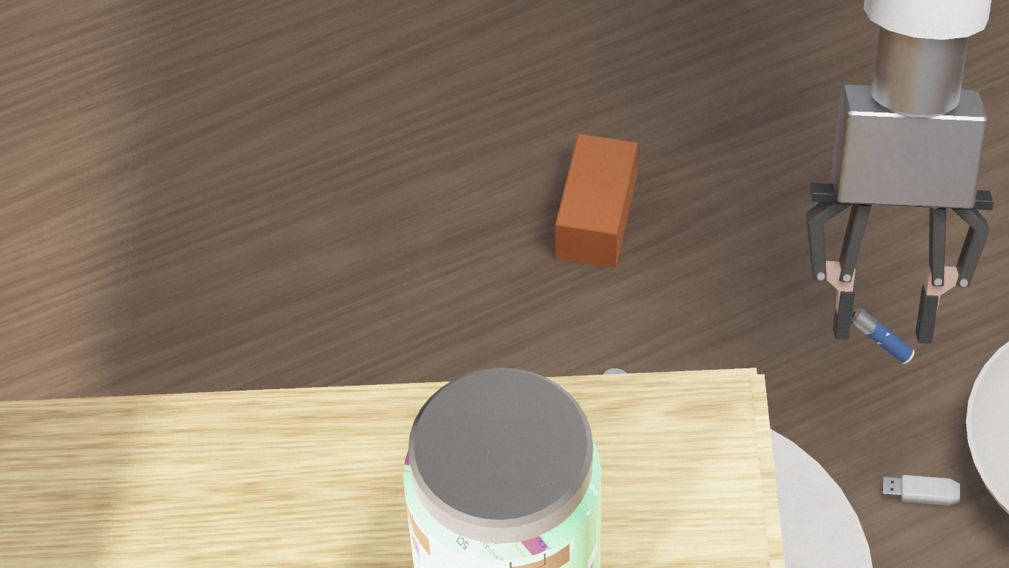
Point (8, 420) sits 1.03 m from the camera.
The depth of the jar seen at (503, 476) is 0.86 m.
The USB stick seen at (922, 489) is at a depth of 1.59 m.
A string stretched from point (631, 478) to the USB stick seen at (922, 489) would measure 0.62 m.
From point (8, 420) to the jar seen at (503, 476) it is 0.26 m.
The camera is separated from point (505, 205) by 1.73 m.
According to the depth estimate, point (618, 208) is 1.68 m from the camera.
